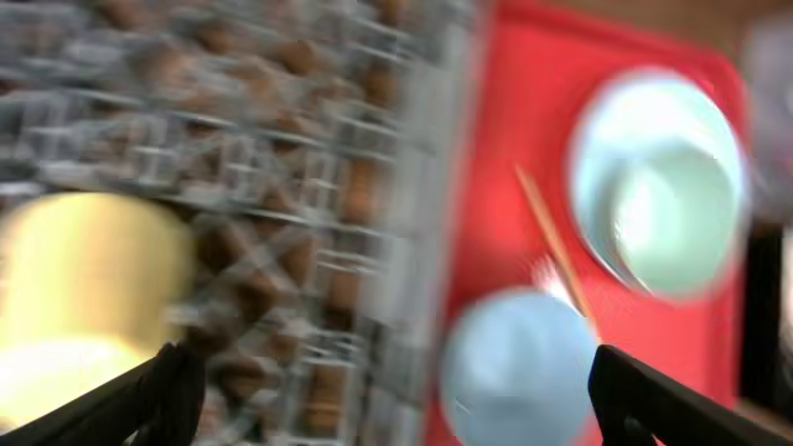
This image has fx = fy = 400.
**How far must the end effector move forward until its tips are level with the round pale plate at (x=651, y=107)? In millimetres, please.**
292 millimetres

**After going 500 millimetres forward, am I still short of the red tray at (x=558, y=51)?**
no

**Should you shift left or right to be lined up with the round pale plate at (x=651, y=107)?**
right

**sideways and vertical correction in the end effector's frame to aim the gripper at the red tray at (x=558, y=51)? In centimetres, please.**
right 13.5 centimetres and up 5.5 centimetres

